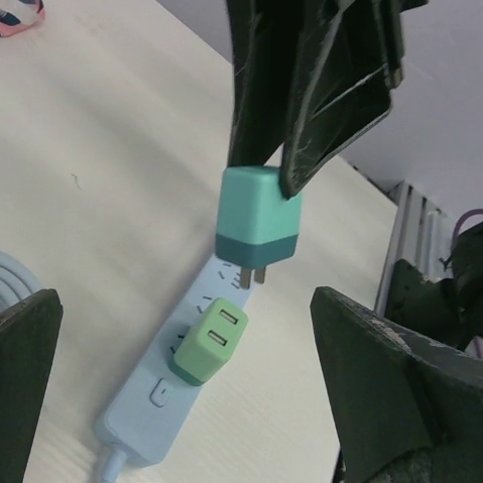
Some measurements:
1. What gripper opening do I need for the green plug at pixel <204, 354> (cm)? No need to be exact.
About 3 cm.
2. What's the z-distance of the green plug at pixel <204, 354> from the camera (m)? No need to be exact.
About 0.25 m.
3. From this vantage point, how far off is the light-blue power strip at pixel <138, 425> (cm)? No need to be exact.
About 25 cm.
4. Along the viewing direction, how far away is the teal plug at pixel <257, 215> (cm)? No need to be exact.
About 20 cm.
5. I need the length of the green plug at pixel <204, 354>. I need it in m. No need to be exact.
About 0.06 m.
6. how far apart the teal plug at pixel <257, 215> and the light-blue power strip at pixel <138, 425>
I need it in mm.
About 146 mm.
